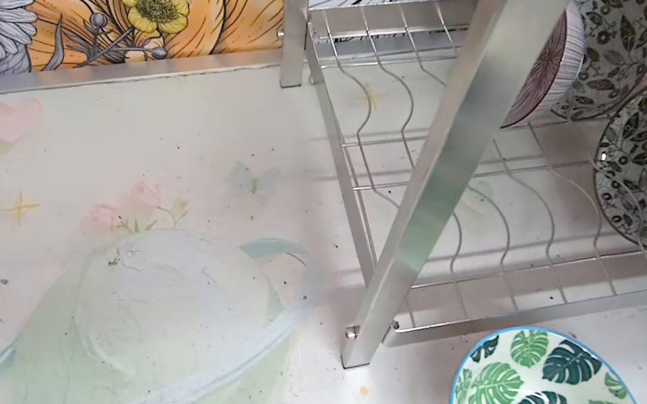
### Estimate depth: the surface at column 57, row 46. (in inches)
19.2 in.

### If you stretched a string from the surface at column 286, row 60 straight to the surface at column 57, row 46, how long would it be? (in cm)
22.6 cm.

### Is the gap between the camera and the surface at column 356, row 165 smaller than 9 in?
Nope.

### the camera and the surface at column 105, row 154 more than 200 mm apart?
Yep.

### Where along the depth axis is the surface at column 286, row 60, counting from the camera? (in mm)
471 mm.

